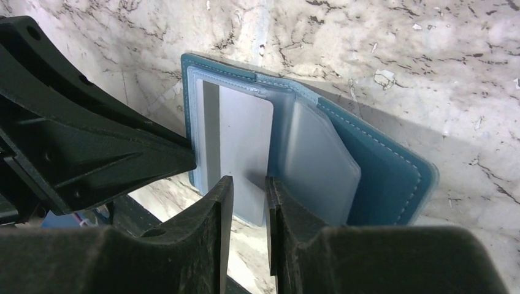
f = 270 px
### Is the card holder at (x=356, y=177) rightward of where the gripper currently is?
Yes.

